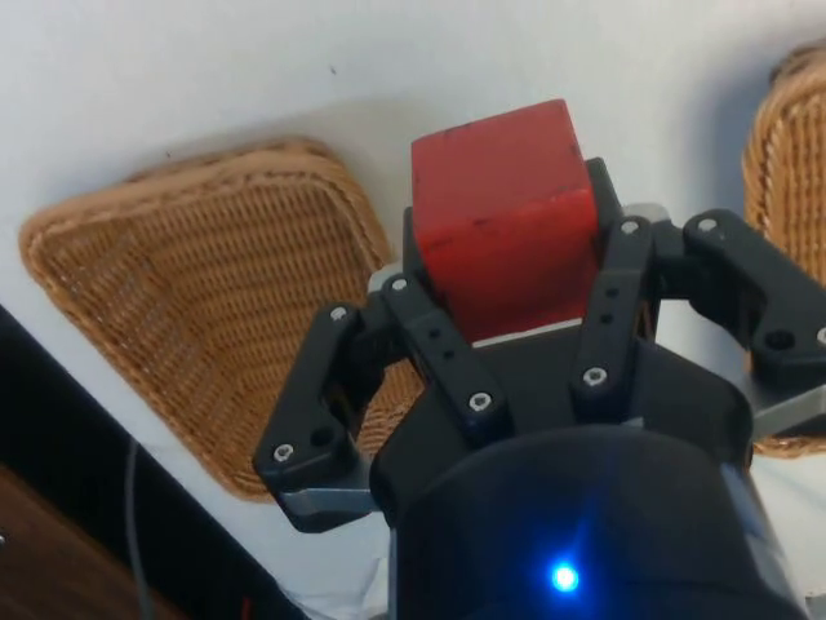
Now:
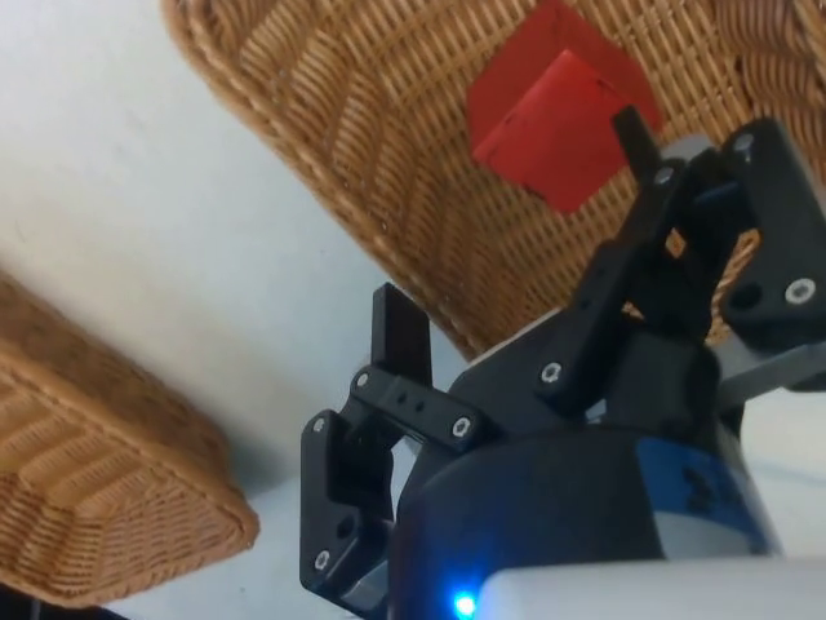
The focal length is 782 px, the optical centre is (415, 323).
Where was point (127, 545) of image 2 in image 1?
hidden
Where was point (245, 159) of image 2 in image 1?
[629, 189]
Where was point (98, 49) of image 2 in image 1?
[588, 83]
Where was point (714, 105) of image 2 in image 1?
out of view
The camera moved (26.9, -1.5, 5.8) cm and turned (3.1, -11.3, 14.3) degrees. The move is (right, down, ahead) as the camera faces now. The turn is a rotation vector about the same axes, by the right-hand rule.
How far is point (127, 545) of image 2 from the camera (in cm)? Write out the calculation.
Match in image 1: hidden, so can't triangulate
Estimated depth: about 54.4 cm
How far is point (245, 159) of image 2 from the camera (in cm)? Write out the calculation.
Match in image 1: (629, 189)
Lens distortion: small
Without the rotation = (629, 189) rotated by (-3.1, 11.3, -14.3) degrees = (763, 152)
Parallax in x = 763 - 245 = 518 px
Pixels from centre = 763 - 415 = 348 px
Depth = (focal length * move right - pixels from centre * move ahead) / parallax = (782 * 26.9 - 348 * 5.8) / 518 = (21035.8 - 2018.4) / 518 = 19017.4 / 518 = 36.7 cm
